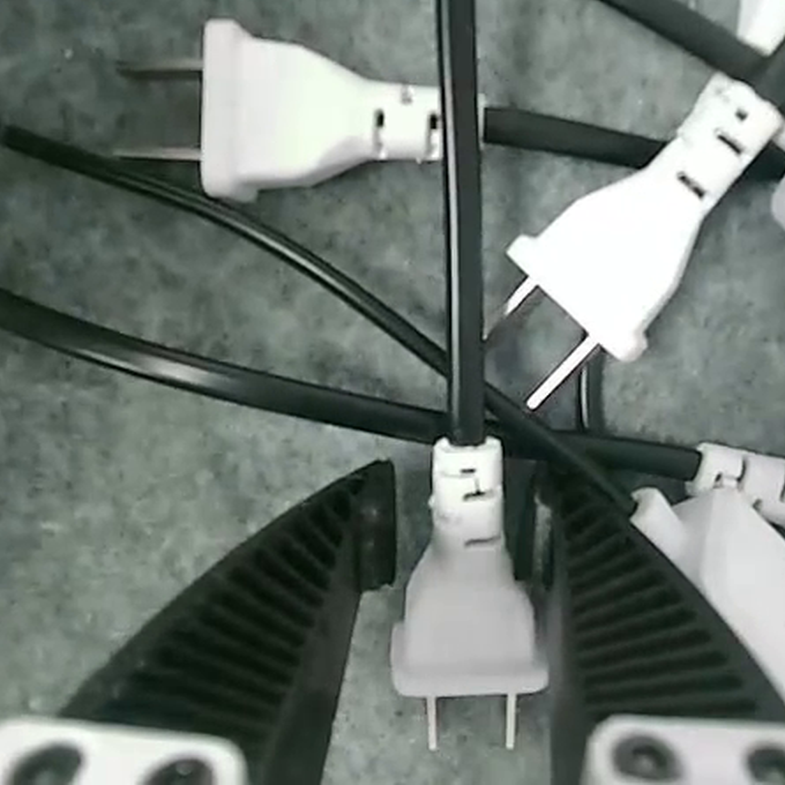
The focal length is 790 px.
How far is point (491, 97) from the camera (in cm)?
12.4
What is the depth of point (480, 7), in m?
0.122
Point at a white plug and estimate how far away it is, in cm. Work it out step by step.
Location: (463, 616)
Edge pixels: (461, 448), (470, 696)
Apparent size = √((470 − 461)² + (696 − 448)²) = 248 px
Real size ≈ 3.4 cm
Distance from the camera = focal length × real size / apparent size = 790 × 3.4 / 248 = 10.8 cm
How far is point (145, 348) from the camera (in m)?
0.111
